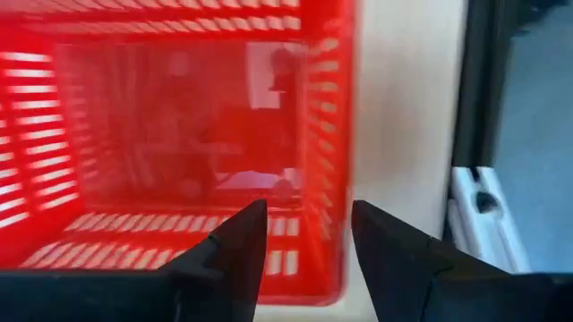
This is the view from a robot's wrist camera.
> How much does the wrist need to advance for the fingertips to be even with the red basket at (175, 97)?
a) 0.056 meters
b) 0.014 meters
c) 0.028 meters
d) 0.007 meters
a
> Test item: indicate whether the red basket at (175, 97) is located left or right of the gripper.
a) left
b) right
a
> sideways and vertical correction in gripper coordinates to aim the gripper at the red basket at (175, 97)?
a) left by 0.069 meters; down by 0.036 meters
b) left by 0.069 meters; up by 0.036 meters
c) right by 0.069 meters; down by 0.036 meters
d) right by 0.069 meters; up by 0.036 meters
b
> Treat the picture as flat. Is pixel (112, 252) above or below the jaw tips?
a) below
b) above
a
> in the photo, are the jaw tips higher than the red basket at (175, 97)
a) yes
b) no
b
